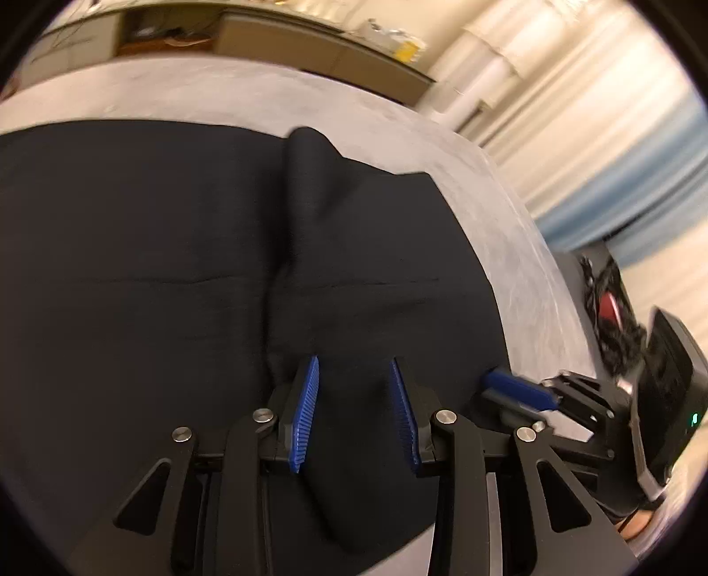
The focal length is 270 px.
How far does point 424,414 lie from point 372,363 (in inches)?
2.58

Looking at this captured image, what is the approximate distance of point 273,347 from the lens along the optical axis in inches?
5.15

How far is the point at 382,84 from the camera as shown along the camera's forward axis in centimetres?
120.2

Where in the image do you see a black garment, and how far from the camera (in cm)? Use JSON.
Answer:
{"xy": [176, 247], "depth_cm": 12.7}

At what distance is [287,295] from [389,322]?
0.062 m

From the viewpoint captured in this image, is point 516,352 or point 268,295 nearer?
point 268,295

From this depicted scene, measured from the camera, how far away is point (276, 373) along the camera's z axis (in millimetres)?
125

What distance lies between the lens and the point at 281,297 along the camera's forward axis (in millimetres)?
143

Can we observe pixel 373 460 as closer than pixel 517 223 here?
Yes

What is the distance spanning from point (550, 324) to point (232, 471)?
0.442m

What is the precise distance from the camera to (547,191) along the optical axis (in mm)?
1340

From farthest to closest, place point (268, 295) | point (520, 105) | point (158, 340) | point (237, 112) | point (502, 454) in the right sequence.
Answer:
point (520, 105) → point (237, 112) → point (268, 295) → point (158, 340) → point (502, 454)

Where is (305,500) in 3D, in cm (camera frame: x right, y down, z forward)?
(-2.1, 9.7, 10.3)

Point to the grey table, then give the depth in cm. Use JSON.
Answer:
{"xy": [275, 92], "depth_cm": 24.9}

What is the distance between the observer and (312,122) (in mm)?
252

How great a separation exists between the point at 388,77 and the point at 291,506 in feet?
5.586

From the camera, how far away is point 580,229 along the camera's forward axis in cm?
123.9

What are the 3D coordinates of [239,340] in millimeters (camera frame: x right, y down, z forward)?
(-54, 21, 125)

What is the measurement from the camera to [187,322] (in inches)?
4.54
